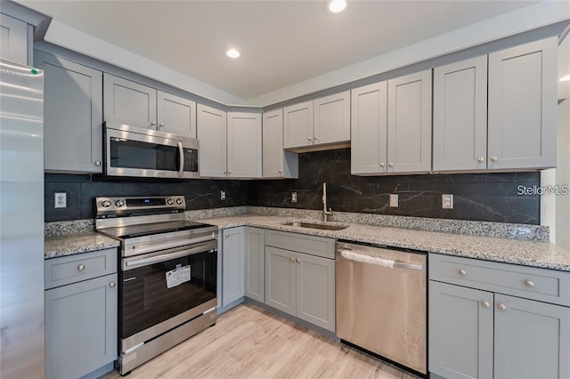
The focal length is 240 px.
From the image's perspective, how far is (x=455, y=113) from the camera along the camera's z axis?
184cm

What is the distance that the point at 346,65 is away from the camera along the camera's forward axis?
2.62 metres

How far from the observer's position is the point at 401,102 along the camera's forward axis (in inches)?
81.4

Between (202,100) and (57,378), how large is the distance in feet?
8.18

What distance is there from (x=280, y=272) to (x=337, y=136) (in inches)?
58.4

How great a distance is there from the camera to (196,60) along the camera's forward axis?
2.50m

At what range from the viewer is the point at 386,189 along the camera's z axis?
2.44m

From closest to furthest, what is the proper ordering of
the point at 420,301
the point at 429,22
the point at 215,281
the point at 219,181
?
1. the point at 420,301
2. the point at 429,22
3. the point at 215,281
4. the point at 219,181

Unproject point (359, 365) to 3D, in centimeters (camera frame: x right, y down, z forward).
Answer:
(56, 132, 183)

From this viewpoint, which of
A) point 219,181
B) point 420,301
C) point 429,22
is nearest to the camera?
point 420,301

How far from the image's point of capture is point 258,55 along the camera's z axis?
7.86 ft

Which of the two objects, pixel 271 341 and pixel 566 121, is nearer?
pixel 271 341

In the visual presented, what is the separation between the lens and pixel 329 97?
2475mm

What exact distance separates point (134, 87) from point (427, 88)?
8.08 ft

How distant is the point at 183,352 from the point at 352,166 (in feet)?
7.12

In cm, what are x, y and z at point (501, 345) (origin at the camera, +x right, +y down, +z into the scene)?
(126, 91, 141)

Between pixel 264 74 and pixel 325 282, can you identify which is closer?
pixel 325 282

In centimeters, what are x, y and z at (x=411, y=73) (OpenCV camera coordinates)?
(105, -96, 201)

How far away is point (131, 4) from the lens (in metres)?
1.73

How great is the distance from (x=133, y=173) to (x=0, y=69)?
992 millimetres

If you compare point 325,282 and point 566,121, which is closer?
point 325,282

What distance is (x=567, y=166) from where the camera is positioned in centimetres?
230

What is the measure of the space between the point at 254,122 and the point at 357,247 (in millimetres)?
1956
